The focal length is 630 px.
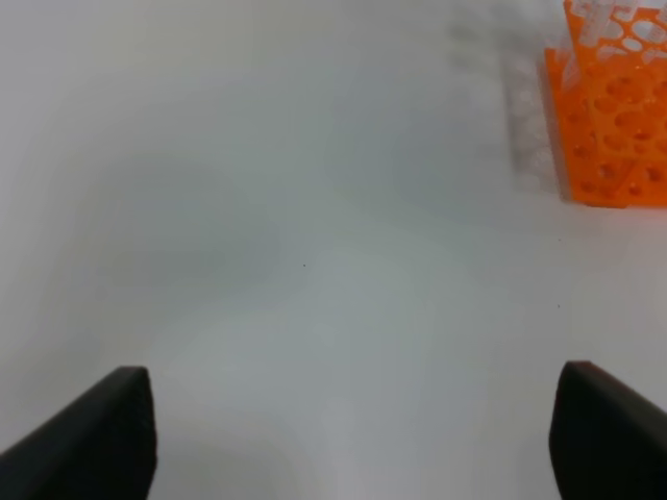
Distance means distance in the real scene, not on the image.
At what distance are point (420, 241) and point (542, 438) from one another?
0.500ft

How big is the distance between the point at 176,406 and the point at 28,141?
0.24m

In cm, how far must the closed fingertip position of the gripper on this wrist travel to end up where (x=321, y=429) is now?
25.7

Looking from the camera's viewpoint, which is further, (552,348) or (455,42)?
(455,42)

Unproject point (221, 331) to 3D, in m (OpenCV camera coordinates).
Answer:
(-0.074, 0.050, 0.399)

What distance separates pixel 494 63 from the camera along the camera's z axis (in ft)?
1.85

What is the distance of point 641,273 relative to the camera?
452 mm

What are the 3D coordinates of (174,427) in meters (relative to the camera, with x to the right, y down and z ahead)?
(-0.094, 0.100, 0.363)

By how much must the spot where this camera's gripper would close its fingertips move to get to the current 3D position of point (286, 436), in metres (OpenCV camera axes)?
(-0.034, 0.076, 0.242)

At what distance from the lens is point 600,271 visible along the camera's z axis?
1.477 ft

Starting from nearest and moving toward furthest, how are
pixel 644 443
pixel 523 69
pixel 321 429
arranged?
pixel 644 443
pixel 321 429
pixel 523 69

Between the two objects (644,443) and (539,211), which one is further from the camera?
(539,211)

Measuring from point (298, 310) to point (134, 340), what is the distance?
10.2 cm

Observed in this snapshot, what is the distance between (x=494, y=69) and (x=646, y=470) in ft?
1.69

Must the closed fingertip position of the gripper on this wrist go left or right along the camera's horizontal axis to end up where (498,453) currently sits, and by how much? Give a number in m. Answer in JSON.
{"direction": "right", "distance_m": 0.089}

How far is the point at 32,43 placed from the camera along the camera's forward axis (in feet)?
1.76

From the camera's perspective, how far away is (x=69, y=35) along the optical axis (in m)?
0.54

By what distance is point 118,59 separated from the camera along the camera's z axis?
53.2 cm

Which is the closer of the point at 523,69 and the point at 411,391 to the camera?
the point at 411,391

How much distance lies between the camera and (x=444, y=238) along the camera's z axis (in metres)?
0.46

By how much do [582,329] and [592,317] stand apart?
1.4cm

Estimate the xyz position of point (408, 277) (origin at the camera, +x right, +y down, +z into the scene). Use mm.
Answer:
(47, 17, 433)

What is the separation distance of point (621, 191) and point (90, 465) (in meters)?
0.46

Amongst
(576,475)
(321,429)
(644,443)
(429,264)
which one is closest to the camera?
(644,443)

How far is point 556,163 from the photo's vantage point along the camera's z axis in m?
0.51

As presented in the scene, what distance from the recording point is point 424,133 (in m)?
0.51

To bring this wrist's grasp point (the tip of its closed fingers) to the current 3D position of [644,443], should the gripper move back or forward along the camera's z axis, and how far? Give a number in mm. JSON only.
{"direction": "back", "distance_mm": 32}
